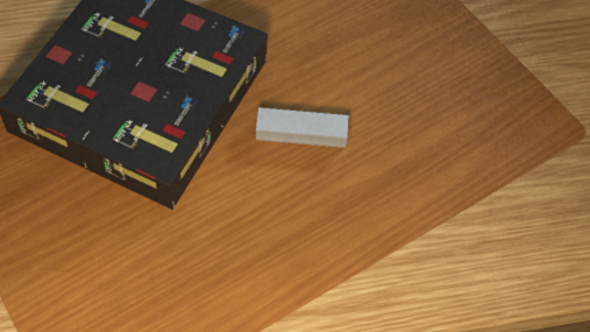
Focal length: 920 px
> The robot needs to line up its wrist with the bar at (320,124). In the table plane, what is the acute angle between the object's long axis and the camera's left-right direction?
4°
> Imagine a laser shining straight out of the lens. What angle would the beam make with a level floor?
59°
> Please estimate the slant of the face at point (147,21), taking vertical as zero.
90°
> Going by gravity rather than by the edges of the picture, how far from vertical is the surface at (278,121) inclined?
90°
